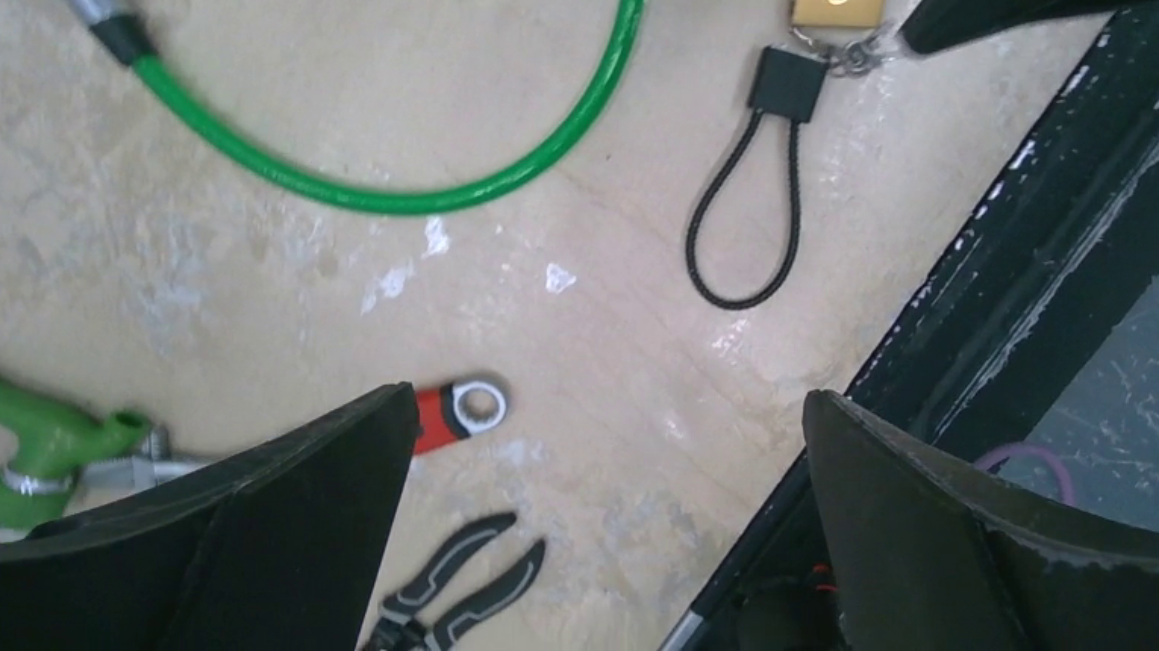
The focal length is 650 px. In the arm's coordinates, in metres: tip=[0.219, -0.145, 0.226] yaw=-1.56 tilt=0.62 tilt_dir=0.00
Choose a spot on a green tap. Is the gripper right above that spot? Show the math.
Green tap: at (67, 439)
Going straight down, the gripper lands at: (619, 251)
Gap right in the image ≈ -0.299 m
Gap up in the image ≈ -0.100 m
Image right, in the arm's axes = (cos(yaw), sin(yaw)) = (cos(-1.56), sin(-1.56)) = (0.011, -1.000)
Image up, in the arm's axes = (-sin(yaw), cos(yaw)) = (1.000, 0.011)
Move = gap right · image right + gap up · image up = -0.299 · (0.011, -1.000) + (-0.100) · (1.000, 0.011) = (-0.103, 0.298) m
New position = tip + move = (0.219, -0.145) + (-0.103, 0.298) = (0.116, 0.153) m
Length of the move = √((-0.103)² + 0.298²) = 0.315 m
Lined up (within 0.02 m)? 0.315 ≥ 0.02, so no
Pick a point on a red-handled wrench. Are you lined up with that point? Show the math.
Red-handled wrench: at (455, 417)
Going straight down, the gripper lands at: (619, 251)
Gap right in the image ≈ -0.091 m
Gap up in the image ≈ -0.092 m
Image right, in the arm's axes = (cos(yaw), sin(yaw)) = (cos(-1.56), sin(-1.56)) = (0.011, -1.000)
Image up, in the arm's axes = (-sin(yaw), cos(yaw)) = (1.000, 0.011)
Move = gap right · image right + gap up · image up = -0.091 · (0.011, -1.000) + (-0.092) · (1.000, 0.011) = (-0.093, 0.090) m
New position = tip + move = (0.219, -0.145) + (-0.093, 0.090) = (0.126, -0.055) m
Length of the move = √((-0.093)² + 0.090²) = 0.129 m
Lined up (within 0.02 m)? 0.129 ≥ 0.02, so no
